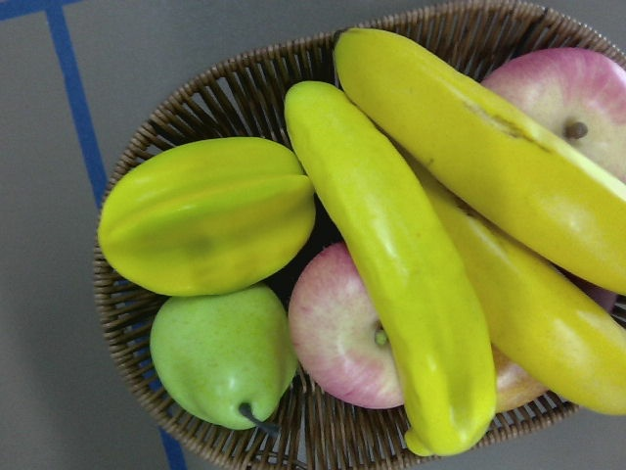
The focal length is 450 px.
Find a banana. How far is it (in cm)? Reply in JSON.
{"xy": [518, 173], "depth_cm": 16.9}
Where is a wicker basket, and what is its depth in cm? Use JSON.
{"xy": [233, 98], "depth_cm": 24.8}
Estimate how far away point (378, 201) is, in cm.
17.7
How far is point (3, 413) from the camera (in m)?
0.276
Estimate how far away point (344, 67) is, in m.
0.205
